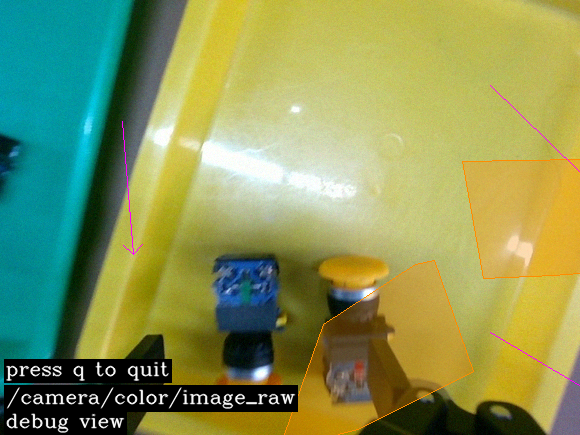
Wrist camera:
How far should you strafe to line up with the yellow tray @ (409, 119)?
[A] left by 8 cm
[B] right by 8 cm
B
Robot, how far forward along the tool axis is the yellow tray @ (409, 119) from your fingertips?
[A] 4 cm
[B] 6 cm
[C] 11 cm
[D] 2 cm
B
